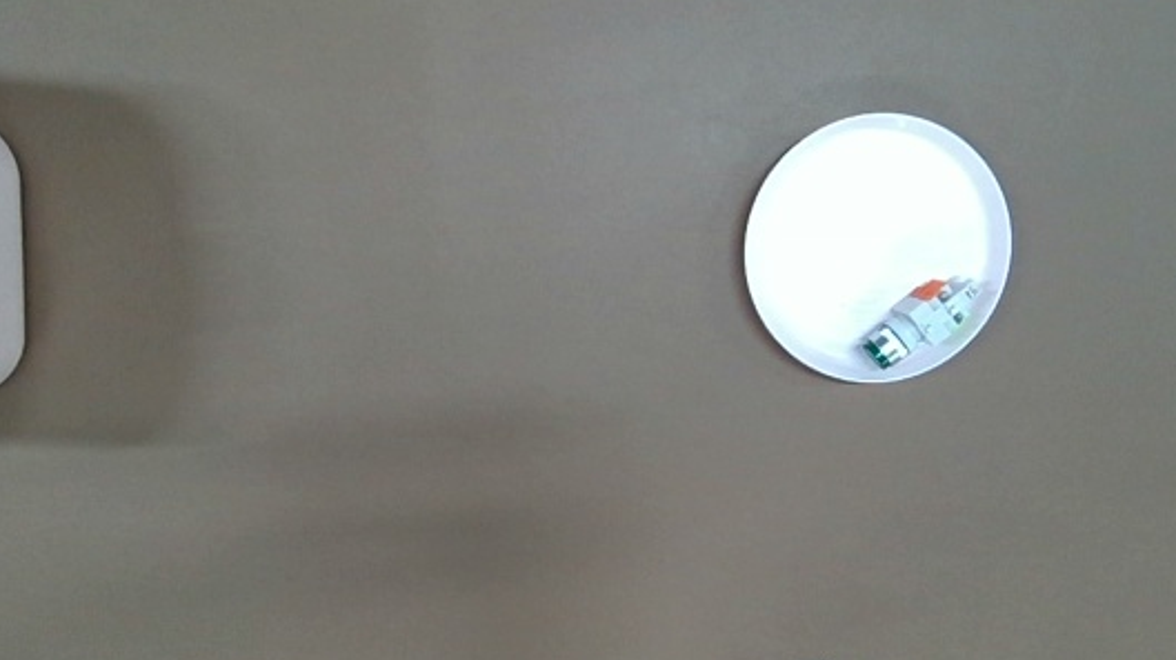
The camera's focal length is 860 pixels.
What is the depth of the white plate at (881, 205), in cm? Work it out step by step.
Actual span ~ 18.3 cm
Edges: (878, 114), (878, 381)
Apparent span = 381 - 114 = 267 px
Depth = focal length * actual span / apparent span = 860 * 18.3 / 267 = 58.9 cm
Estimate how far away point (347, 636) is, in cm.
65.3
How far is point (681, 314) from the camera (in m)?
0.616
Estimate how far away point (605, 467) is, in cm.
63.3
